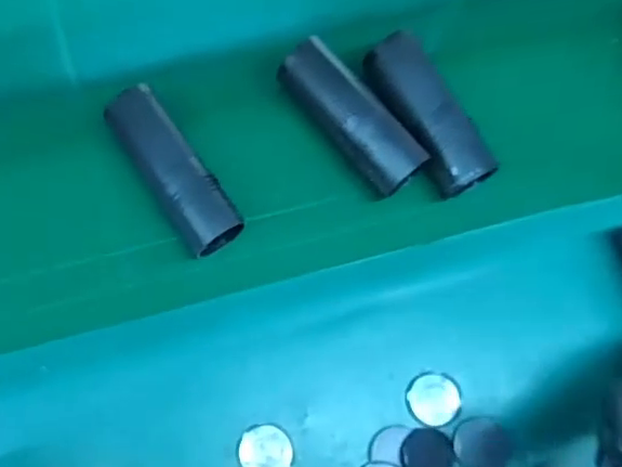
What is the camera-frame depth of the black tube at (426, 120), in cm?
62.2
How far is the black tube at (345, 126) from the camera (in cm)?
61.2
